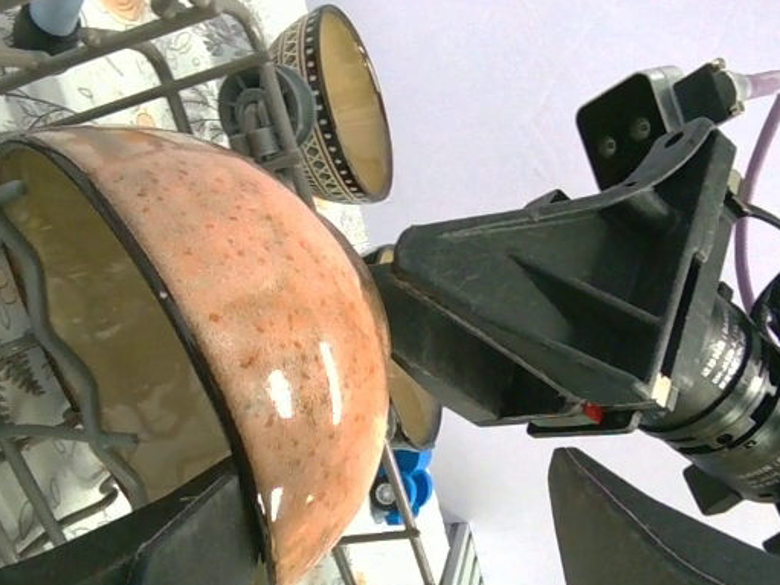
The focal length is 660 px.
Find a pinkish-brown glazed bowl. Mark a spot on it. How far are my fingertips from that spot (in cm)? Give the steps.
Where the fingertips would meet: pixel (411, 453), depth ≈ 14.9 cm
Pinkish-brown glazed bowl: pixel (217, 318), depth ≈ 11.4 cm
Ahead = object depth - fingertip depth = 11.4 - 14.9 = -3.5 cm
Right of the fingertips ≈ -3.3 cm
Down from the fingertips ≈ -2.8 cm
Straight-line distance = √(ahead² + right² + down²) = √((-3.5)² + (-3.3)² + (-2.8)²) = 5.6 cm
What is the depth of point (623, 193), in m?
0.198
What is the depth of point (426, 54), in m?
0.557
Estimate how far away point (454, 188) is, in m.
0.596
